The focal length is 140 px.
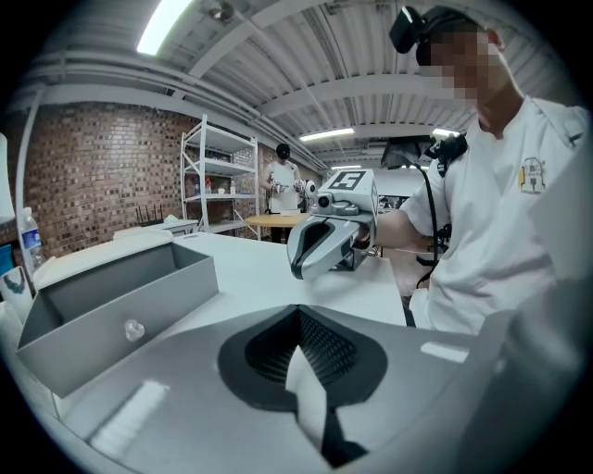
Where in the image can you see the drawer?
(121, 305)

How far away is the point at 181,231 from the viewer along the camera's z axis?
114.7cm

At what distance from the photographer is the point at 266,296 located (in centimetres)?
18.8

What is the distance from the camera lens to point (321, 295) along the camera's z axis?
0.188 metres

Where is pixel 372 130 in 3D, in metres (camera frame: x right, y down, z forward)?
(1.870, -2.628, 2.764)

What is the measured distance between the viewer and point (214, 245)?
0.414m

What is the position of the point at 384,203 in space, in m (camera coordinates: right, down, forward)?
(3.390, -1.264, 4.815)

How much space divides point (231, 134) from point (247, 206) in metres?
1.483

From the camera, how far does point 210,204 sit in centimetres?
205.3

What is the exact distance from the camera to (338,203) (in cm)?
20.2

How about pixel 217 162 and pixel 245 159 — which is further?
pixel 245 159

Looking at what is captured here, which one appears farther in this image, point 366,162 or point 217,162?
point 366,162

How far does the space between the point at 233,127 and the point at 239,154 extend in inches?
21.82

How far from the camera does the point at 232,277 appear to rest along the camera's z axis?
0.771ft

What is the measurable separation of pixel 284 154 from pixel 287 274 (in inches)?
65.83

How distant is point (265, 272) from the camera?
255 mm

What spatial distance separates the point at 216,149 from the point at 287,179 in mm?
1355

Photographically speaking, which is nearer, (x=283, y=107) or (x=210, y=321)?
(x=210, y=321)
